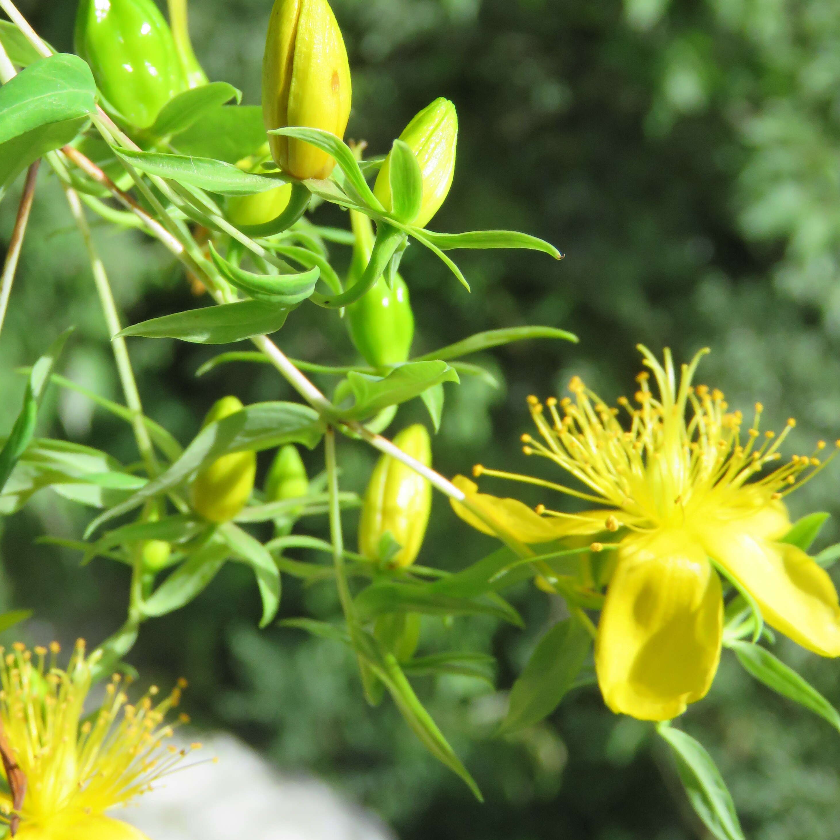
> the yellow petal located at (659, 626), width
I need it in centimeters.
Approximately 0.8 cm
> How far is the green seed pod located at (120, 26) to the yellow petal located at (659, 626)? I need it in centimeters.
Approximately 5.6 cm
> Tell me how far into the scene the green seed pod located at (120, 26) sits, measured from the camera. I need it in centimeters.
Approximately 11.6 cm
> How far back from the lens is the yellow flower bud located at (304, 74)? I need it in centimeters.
Approximately 10.1 cm
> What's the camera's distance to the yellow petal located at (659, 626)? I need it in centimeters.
Approximately 11.0 cm
